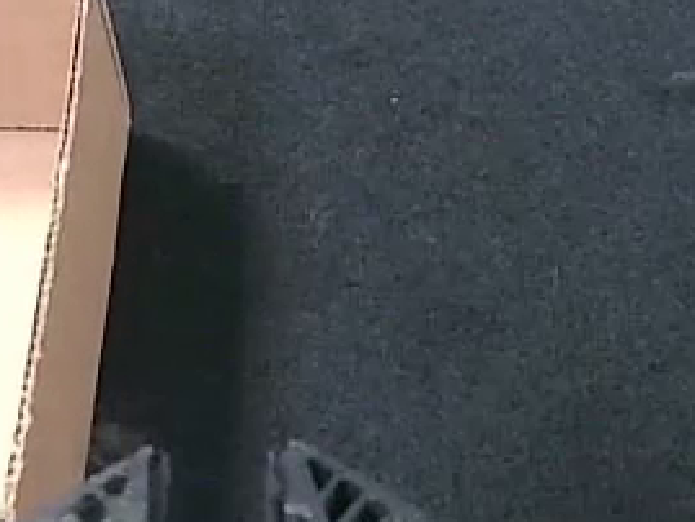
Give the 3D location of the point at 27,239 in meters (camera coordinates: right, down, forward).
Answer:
(-0.067, -0.005, 0.244)

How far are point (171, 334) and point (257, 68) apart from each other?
2.69 inches

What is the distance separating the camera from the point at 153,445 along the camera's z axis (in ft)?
0.73

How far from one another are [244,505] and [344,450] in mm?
22

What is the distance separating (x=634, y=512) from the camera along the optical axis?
0.706ft

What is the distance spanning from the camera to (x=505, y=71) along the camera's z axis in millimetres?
265

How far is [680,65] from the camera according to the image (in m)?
0.27

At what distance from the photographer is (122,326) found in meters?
0.23

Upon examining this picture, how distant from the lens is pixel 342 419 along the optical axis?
22.4 centimetres

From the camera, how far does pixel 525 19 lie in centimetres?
27.2

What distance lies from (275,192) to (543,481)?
8.2cm

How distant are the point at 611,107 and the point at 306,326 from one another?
8.4 cm

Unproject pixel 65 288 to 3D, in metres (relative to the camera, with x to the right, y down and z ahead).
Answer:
(-0.045, 0.004, 0.185)

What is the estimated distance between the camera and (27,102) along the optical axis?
0.25 meters

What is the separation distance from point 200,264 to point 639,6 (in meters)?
0.12

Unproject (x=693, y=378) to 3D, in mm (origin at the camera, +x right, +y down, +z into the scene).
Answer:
(66, 23, 229)

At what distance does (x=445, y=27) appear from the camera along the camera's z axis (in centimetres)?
27.2

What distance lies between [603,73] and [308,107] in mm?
65
